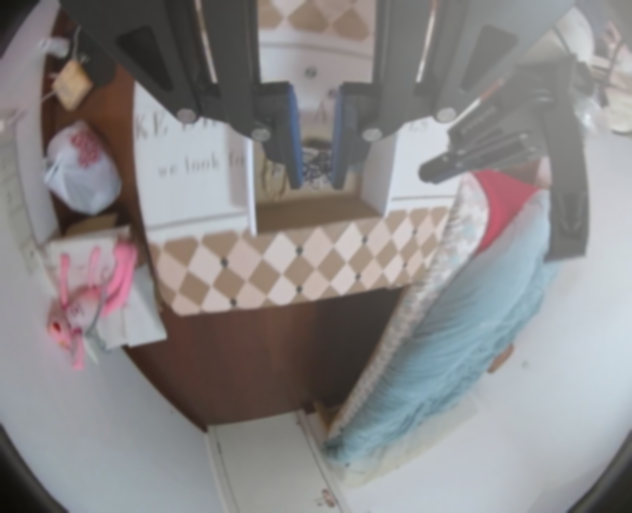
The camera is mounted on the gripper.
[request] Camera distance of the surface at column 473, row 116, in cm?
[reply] 10.7 centimeters
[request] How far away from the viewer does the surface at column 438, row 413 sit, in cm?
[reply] 157.7 centimeters
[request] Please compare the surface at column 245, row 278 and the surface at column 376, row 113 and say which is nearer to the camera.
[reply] The surface at column 376, row 113
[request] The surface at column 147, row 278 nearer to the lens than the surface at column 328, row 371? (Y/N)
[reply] Y
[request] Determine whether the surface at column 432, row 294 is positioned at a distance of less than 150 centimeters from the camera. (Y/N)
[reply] Y
